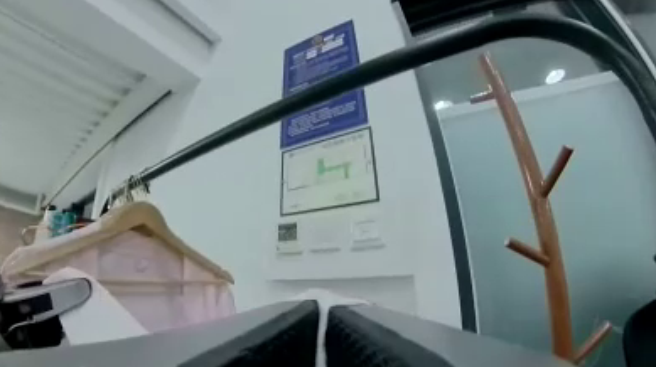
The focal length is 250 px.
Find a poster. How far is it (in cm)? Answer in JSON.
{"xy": [333, 172], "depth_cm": 69.4}
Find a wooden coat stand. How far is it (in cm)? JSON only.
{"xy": [538, 186], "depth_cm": 34.9}
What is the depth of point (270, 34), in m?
1.079
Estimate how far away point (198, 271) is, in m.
0.505
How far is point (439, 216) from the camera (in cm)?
53.9
